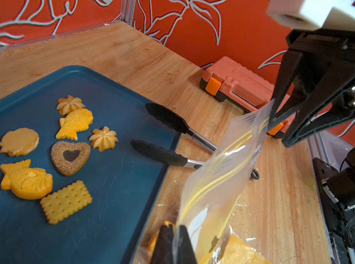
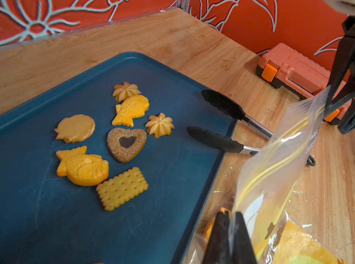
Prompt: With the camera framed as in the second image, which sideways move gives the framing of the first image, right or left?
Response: right

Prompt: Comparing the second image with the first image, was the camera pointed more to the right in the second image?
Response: no

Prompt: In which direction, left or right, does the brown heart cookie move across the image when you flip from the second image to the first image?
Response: left

